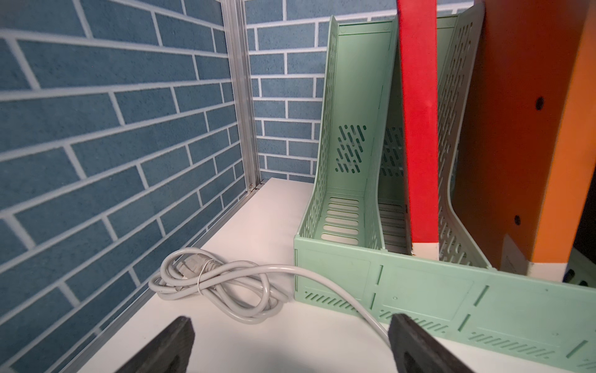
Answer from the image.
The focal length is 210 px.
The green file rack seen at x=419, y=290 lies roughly 15 cm from the fingertips.
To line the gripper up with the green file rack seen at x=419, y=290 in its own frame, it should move 11 cm right and 7 cm down.
